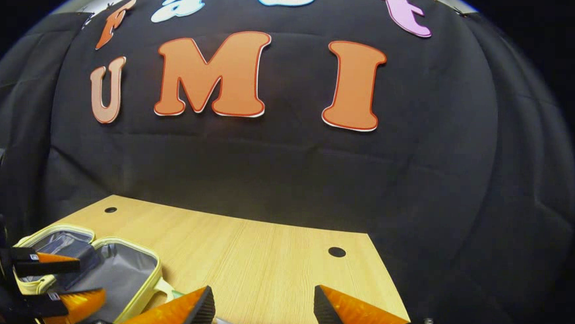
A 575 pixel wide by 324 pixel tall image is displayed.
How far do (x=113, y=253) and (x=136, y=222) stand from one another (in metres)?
0.215

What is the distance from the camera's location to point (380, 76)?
515mm

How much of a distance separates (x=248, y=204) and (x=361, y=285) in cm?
42.6

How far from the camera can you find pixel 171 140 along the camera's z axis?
0.595 meters

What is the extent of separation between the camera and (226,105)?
55.1 cm

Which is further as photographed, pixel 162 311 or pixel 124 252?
pixel 124 252

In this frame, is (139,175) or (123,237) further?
(139,175)

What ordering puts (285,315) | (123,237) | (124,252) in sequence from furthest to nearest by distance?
(123,237)
(124,252)
(285,315)

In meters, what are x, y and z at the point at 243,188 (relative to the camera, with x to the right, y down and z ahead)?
(-0.132, 0.089, 0.625)

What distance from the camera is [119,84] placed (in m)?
0.539

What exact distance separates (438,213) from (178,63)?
3.297 feet

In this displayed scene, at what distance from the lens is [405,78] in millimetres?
510

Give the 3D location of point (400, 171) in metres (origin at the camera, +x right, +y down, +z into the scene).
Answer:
(0.341, 0.017, 0.574)

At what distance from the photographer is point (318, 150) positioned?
1.892ft

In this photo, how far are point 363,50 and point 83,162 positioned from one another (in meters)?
1.196

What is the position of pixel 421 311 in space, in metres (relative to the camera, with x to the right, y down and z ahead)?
(0.600, 0.645, 0.531)

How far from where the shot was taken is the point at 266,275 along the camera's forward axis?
407 mm

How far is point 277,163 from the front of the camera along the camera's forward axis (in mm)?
596

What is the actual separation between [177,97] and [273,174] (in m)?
0.392

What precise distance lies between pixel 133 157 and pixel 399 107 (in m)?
0.888

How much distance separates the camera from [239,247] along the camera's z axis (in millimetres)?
503

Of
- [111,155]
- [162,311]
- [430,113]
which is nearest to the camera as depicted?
[162,311]

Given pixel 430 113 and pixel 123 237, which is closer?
pixel 123 237
